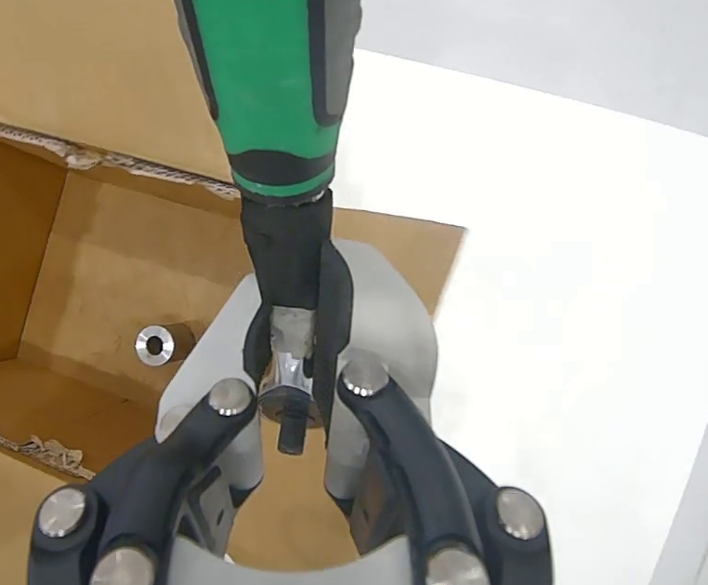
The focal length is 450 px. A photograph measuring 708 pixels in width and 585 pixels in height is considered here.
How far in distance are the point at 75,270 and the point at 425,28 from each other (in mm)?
1005

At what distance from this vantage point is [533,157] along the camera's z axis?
0.441 m

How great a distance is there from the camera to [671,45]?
3.432 feet

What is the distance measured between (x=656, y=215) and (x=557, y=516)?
301mm

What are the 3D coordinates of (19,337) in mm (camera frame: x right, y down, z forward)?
(-367, 54, 462)

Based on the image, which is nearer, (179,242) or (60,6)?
(60,6)

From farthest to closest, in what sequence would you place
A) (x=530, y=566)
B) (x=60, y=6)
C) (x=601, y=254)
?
(x=601, y=254) → (x=60, y=6) → (x=530, y=566)

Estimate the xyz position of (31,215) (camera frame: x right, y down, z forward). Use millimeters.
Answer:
(-337, -76, 430)

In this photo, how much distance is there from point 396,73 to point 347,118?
0.227 ft

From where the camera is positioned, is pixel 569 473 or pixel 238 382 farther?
pixel 569 473

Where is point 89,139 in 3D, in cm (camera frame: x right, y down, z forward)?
(-18.9, -10.6, 29.4)

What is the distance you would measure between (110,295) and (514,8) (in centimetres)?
113.8

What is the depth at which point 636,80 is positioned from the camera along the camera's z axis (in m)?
1.052

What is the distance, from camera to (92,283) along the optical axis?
459 millimetres

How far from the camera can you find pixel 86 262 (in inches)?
18.08

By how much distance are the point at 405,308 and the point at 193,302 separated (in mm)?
398

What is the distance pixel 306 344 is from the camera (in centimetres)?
11.9

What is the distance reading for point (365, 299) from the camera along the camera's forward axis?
0.100 metres

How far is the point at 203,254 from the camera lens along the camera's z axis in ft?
1.493

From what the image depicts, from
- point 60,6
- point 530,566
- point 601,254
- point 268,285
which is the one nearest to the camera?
point 530,566

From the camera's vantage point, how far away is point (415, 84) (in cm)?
44.3

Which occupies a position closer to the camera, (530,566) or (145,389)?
(530,566)

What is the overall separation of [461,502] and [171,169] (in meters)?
0.294
